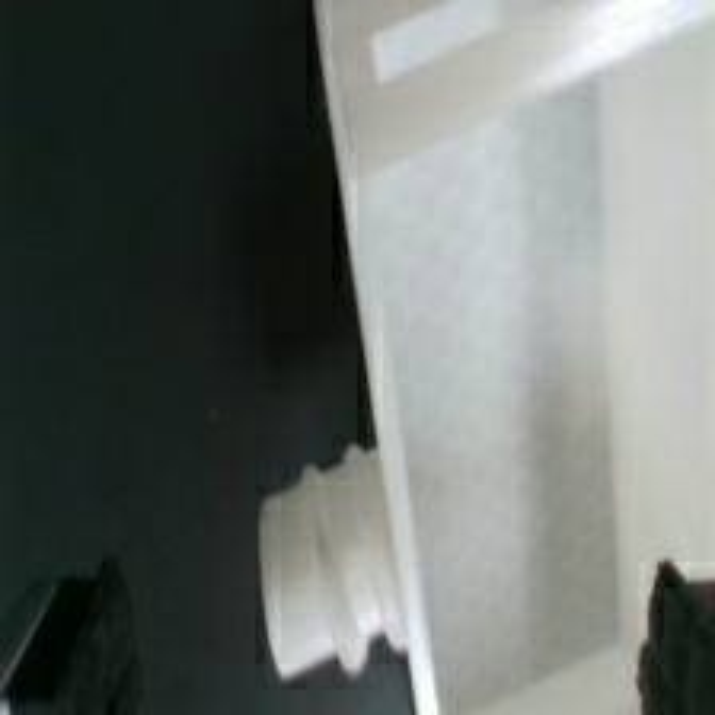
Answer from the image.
The round ribbed white knob at (320, 560) and the point at (454, 394): how much farther off is the second one?
A: 3.9 cm B: 5.7 cm
-> A
what is distance of the point at (183, 486) to the camera
A: 13.3 cm B: 27.2 cm
-> A
For this image, determine the depth of the white panel at (512, 320).
A: 27.7 cm B: 3.0 cm C: 13.3 cm D: 6.3 cm
-> C
The point at (483, 445) closer than 20 cm to the lens?
A: No B: Yes
-> B
From this vantage point, how far off is the point at (75, 308)?
A: 12.1 cm B: 33.2 cm C: 16.9 cm D: 23.7 cm
-> A
I want to know how far the point at (240, 148) is from the camera.
A: 7.3 cm B: 2.8 cm C: 4.5 cm D: 11.8 cm
-> D
